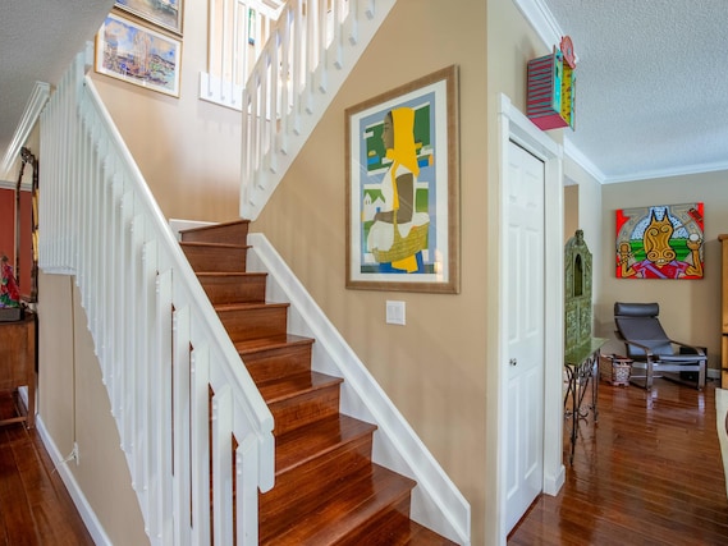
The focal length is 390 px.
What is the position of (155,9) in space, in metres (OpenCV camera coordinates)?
(-1.72, -2.18, 3.16)

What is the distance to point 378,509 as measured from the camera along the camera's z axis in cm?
165

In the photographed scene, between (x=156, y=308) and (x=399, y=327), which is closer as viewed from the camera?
(x=156, y=308)

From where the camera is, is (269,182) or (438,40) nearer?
(438,40)

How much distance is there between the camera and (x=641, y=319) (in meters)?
5.24

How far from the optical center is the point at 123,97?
9.97 feet

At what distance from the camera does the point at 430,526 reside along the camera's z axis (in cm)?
181

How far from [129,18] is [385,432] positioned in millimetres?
3631

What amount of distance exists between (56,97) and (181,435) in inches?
90.0

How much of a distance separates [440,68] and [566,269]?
228 centimetres

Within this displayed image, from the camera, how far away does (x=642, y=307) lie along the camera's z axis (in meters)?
5.26

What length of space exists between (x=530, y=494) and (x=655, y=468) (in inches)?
46.1

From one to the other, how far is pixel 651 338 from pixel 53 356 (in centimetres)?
644

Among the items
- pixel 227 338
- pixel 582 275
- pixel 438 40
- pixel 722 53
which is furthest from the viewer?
pixel 582 275

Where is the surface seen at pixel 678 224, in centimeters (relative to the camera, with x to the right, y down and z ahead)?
(426, -66, 529)

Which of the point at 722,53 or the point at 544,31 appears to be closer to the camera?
the point at 544,31

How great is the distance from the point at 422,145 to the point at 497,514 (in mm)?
1713

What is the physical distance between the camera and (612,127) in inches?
152

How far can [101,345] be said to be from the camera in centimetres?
179

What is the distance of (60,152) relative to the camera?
229cm

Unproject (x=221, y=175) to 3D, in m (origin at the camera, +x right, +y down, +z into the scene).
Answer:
(-1.34, -0.91, 3.60)

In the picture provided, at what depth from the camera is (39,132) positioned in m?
2.85

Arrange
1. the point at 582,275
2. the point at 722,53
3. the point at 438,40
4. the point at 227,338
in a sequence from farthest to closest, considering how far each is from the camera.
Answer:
the point at 582,275
the point at 722,53
the point at 438,40
the point at 227,338
